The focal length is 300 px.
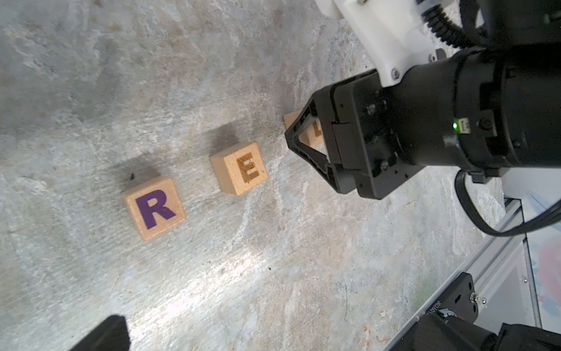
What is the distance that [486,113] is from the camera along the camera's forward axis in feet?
0.438

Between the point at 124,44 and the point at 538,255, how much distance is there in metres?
0.728

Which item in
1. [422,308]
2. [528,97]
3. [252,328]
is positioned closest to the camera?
[528,97]

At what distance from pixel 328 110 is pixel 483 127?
80 mm

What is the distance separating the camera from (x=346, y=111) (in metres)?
0.169

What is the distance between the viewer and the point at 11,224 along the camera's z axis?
17.7cm

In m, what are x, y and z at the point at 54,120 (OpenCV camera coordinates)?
(-0.142, -0.033, 0.186)

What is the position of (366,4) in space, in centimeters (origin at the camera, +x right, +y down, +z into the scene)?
(4.8, -9.0, 16.6)

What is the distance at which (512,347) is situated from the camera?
32.6 cm

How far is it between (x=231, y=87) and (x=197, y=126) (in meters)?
0.043

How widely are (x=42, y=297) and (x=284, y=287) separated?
0.182 metres

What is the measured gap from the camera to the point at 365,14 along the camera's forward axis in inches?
6.58

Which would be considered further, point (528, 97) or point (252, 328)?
point (252, 328)

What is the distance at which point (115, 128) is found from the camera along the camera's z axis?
8.03 inches

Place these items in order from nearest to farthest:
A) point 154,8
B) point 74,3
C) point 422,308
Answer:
point 74,3 → point 154,8 → point 422,308

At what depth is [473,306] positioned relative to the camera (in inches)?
18.41

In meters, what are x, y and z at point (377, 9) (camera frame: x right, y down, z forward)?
(0.054, -0.087, 0.166)

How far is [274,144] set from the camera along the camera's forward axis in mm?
275

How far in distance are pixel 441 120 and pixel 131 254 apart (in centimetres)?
21.0

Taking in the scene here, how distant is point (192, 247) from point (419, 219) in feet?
0.971

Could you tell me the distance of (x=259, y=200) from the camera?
0.269 meters

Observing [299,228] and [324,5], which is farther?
[299,228]

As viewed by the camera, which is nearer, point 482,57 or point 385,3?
point 482,57
